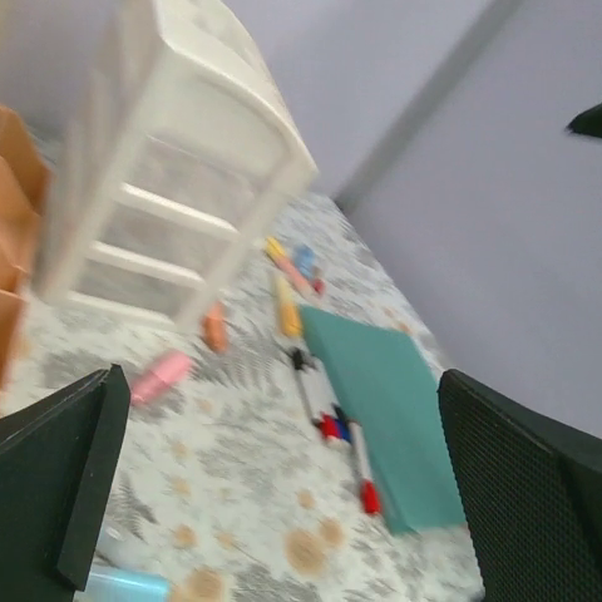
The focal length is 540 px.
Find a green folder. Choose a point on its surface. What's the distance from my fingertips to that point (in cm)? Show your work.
Where the fingertips would meet: at (279, 375), depth ≈ 14.9 cm
Green folder: at (379, 370), depth ≈ 73.7 cm
Ahead = object depth - fingertip depth = 73.7 - 14.9 = 58.8 cm
Right of the fingertips ≈ 12.8 cm
Down from the fingertips ≈ 6.8 cm
Straight-line distance = √(ahead² + right² + down²) = √(58.8² + 12.8² + 6.8²) = 60.6 cm
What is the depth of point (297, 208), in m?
0.964
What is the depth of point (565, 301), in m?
0.856
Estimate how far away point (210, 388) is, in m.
0.544
